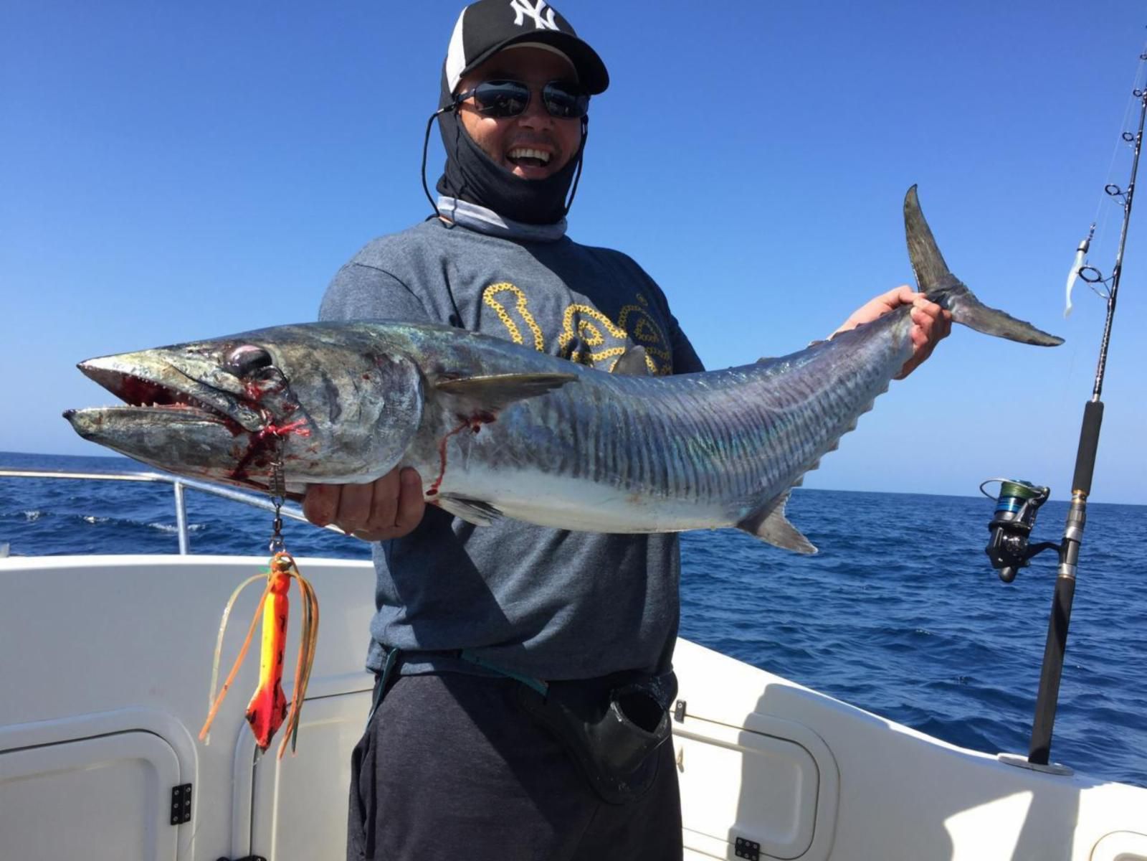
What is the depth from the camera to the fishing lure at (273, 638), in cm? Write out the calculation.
Edge pixels: (294, 558), (255, 741)
Physical span across the view ≈ 14.1 cm
Span in pixels = √((294 - 255)² + (741 - 558)²) = 187 px
Focal length ≈ 930 px
Depth = focal length × physical span / span in pixels = 930 × 14.1 / 187 = 70.1 cm
